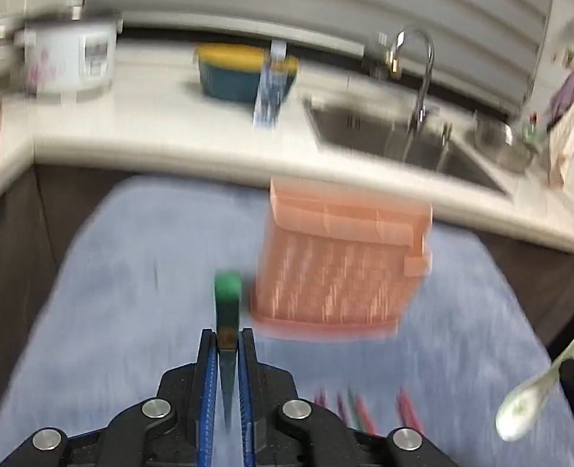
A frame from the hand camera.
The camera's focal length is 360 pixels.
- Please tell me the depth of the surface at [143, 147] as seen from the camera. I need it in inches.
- ~22.4 in
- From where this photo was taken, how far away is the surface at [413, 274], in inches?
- ~14.6 in
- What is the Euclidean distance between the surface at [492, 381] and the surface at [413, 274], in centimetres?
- ~19.4 cm
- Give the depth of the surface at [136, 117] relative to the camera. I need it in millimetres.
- ~668 mm
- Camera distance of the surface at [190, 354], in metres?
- ~0.335 m
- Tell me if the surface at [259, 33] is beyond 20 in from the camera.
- yes
